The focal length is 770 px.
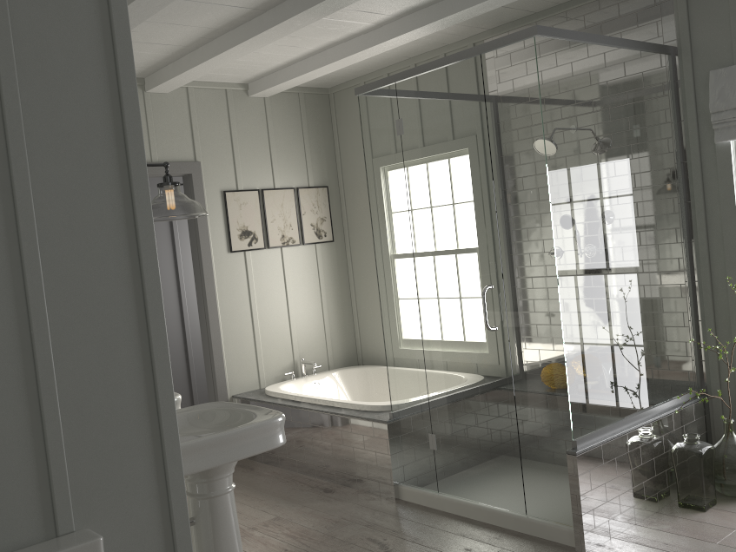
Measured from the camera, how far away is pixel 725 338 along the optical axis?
13.7 ft

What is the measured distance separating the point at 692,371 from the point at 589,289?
1.06m

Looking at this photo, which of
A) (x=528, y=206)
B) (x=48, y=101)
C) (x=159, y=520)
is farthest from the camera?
(x=528, y=206)

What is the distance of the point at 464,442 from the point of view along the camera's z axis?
4018 mm

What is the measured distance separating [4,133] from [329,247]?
4338mm

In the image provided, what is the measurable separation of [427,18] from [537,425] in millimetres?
2344

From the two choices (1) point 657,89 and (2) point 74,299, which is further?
(1) point 657,89

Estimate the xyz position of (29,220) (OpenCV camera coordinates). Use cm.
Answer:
(-92, -15, 204)

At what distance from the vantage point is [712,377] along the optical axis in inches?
166

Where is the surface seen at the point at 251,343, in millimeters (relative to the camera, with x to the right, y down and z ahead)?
(-881, 509, 5770)

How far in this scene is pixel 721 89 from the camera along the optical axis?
399cm

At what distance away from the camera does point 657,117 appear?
162 inches

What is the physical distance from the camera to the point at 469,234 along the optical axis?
3.84 meters

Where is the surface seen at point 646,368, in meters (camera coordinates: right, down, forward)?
(1.40, 0.47, 3.95)

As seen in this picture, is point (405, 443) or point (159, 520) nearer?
point (159, 520)

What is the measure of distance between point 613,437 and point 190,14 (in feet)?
9.84

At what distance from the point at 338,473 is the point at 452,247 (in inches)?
67.9

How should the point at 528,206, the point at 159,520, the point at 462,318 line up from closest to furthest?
the point at 159,520 < the point at 528,206 < the point at 462,318

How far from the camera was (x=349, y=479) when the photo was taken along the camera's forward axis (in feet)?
15.4

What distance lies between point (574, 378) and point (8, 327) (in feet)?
8.07

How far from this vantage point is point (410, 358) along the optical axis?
425cm

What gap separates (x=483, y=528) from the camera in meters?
3.87

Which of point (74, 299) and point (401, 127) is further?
point (401, 127)
